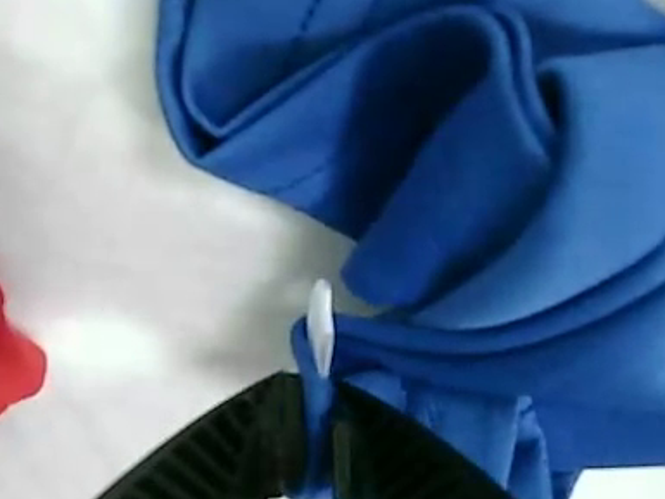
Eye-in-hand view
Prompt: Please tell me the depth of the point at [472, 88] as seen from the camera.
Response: The camera depth at the point at [472, 88] is 0.108 m.

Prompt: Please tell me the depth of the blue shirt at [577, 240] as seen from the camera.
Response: The camera depth at the blue shirt at [577, 240] is 0.118 m.

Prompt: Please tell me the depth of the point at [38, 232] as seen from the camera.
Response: The camera depth at the point at [38, 232] is 0.122 m.

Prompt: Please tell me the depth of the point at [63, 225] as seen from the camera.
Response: The camera depth at the point at [63, 225] is 0.122 m.

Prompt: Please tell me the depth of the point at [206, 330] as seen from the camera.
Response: The camera depth at the point at [206, 330] is 0.138 m.

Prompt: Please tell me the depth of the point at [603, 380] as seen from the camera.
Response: The camera depth at the point at [603, 380] is 0.135 m.

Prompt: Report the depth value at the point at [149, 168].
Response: The distance between the lens and the point at [149, 168] is 0.118 m.

